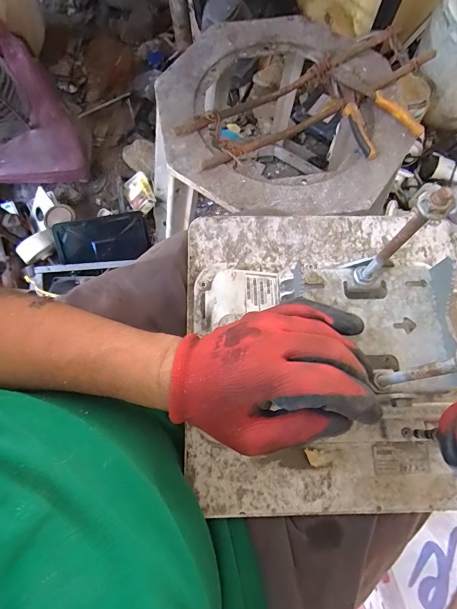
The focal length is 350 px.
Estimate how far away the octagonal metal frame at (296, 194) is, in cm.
56.3
